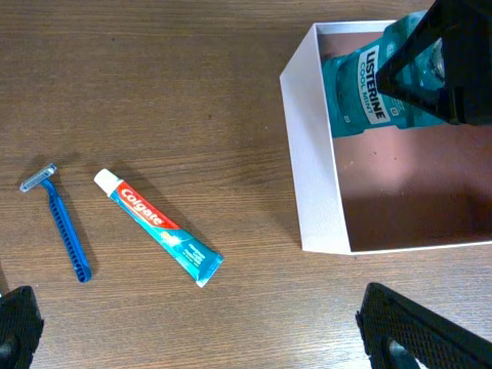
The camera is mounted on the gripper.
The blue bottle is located 23.0 cm from the end effector's fingertips.
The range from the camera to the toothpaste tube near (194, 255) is 31.5 cm.
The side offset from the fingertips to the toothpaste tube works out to 0.8 cm to the left.
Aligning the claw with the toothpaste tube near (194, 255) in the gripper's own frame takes 0.8 cm to the left and 12.6 cm down.
